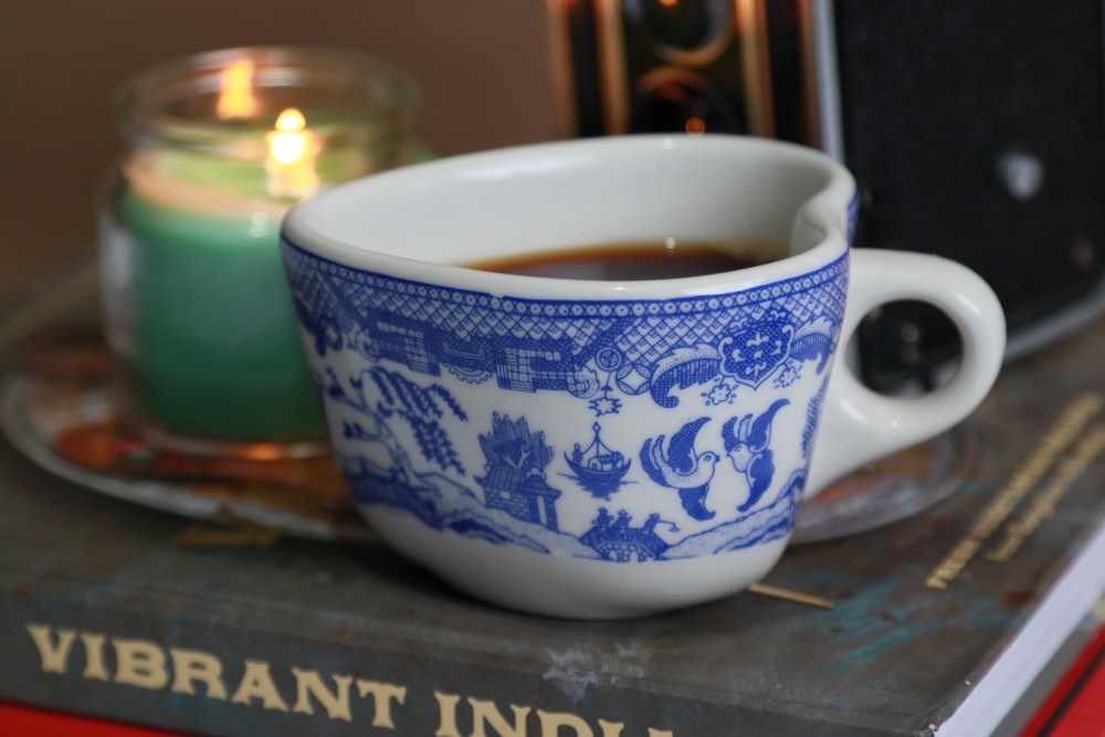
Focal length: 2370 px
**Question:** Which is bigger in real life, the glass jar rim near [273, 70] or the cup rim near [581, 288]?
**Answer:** The cup rim.

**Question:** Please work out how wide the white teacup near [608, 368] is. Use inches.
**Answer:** 3.0 inches.

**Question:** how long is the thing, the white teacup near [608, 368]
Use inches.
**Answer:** 4.3 inches.

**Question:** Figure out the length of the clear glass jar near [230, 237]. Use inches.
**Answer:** 3.0 inches.

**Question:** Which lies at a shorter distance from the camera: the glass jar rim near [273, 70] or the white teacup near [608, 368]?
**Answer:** The white teacup.

